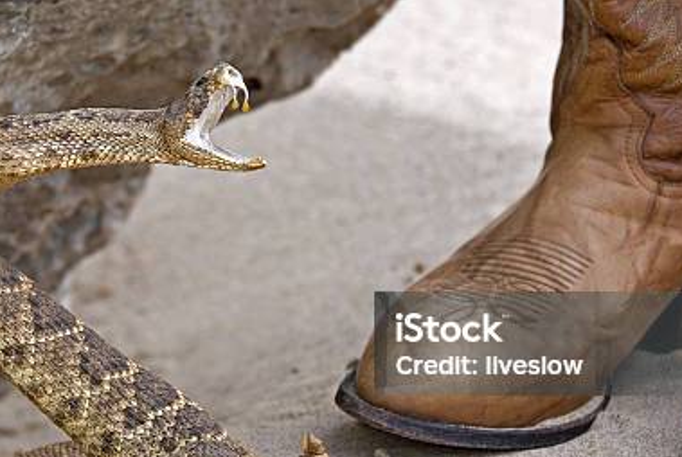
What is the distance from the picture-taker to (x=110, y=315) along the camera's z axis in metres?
5.89

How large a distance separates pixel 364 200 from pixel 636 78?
2583 millimetres

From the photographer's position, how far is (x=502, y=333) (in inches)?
134

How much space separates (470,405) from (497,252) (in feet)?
1.41

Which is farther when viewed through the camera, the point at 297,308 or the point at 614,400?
the point at 297,308

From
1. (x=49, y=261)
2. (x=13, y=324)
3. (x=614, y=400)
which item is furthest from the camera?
(x=49, y=261)

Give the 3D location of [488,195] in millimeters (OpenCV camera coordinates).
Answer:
(532, -120, 5531)

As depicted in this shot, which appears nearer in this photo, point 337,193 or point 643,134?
point 643,134

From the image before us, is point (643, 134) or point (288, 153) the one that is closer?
point (643, 134)

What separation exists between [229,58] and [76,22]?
78cm

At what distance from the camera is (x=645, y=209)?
360cm

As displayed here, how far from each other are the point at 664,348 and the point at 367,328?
112 centimetres

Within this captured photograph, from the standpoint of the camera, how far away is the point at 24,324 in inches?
118

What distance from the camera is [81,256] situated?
496cm

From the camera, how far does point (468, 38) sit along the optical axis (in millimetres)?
7738

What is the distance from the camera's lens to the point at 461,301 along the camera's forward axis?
11.3ft

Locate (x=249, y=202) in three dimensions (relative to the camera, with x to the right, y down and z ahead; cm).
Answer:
(-38, -11, 631)

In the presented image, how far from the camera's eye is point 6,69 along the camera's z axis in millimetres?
3561

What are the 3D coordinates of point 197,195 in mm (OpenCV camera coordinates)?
(-612, -142, 6471)

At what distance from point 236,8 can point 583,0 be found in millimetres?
1050

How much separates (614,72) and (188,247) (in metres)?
2.88

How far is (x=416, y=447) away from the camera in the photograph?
3399 millimetres

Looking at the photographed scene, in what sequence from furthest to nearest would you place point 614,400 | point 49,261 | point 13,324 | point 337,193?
point 337,193, point 49,261, point 614,400, point 13,324
